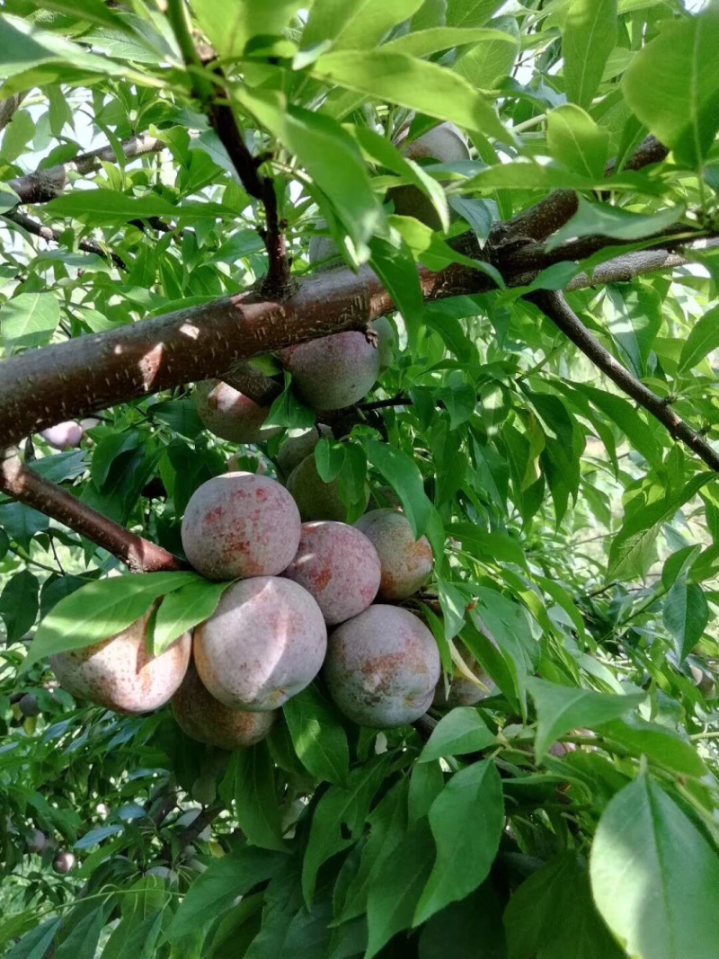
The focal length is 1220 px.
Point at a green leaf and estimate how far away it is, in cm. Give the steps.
Location: (412, 87)
Edges: (321, 57), (505, 133)
Size in pixels = √((505 − 321)² + (133 − 57)²) = 199 px
Physical size ≈ 5.7 cm
Distance from the camera = focal length × physical size / size in pixels = 1220 × 5.7 / 199 = 34.9 cm
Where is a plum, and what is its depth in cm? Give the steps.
Location: (124, 670)
Edges: (55, 674), (186, 666)
Size in pixels = √((186 − 55)² + (674 − 666)²) = 131 px
Physical size ≈ 5.6 cm
Distance from the camera = focal length × physical size / size in pixels = 1220 × 5.6 / 131 = 52.2 cm
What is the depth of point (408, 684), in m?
0.550
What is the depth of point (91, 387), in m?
0.470
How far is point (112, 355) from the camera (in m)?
0.468
